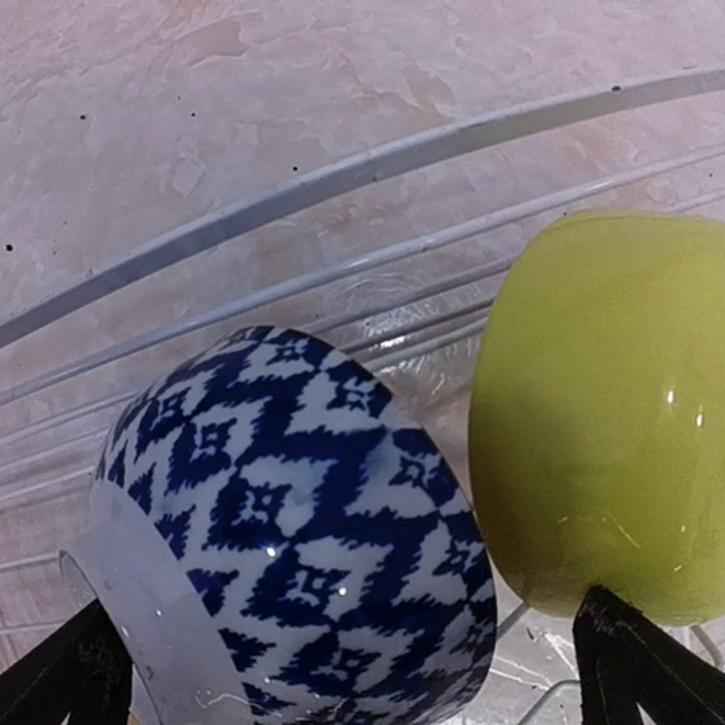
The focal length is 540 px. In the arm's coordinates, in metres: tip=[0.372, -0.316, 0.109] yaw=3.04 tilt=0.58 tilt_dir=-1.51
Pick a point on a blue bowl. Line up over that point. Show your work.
Blue bowl: at (298, 529)
Spot straight below the gripper: (351, 627)
Offset right in the picture ≈ -0.006 m
Offset up in the picture ≈ 0.022 m
Picture right, in the arm's axes = (cos(yaw), sin(yaw)) = (cos(3.04), sin(3.04)) = (-0.995, 0.101)
Picture up, in the arm's axes = (-sin(yaw), cos(yaw)) = (-0.101, -0.995)
Move = offset right * picture right + offset up * picture up = -0.006 * (-0.995, 0.101) + 0.022 * (-0.101, -0.995) = (0.004, -0.022) m
New position = tip + move = (0.372, -0.316) + (0.004, -0.022) = (0.376, -0.338) m
Distance to move = sqrt(0.004^2 + (-0.022)^2) = 0.022 m
Lined up before moving (within 0.02 m)? 0.022 >= 0.02, so no
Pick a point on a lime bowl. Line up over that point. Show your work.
Lime bowl: at (645, 408)
Spot straight below the gripper: (351, 627)
Offset right in the picture ≈ 0.053 m
Offset up in the picture ≈ 0.040 m
Picture right, in the arm's axes = (cos(yaw), sin(yaw)) = (cos(3.04), sin(3.04)) = (-0.995, 0.101)
Picture up, in the arm's axes = (-sin(yaw), cos(yaw)) = (-0.101, -0.995)
Move = offset right * picture right + offset up * picture up = 0.053 * (-0.995, 0.101) + 0.040 * (-0.101, -0.995) = (-0.057, -0.034) m
New position = tip + move = (0.372, -0.316) + (-0.057, -0.034) = (0.315, -0.350) m
Distance to move = sqrt((-0.057)^2 + (-0.034)^2) = 0.066 m
Lined up before moving (within 0.02 m)? 0.066 >= 0.02, so no
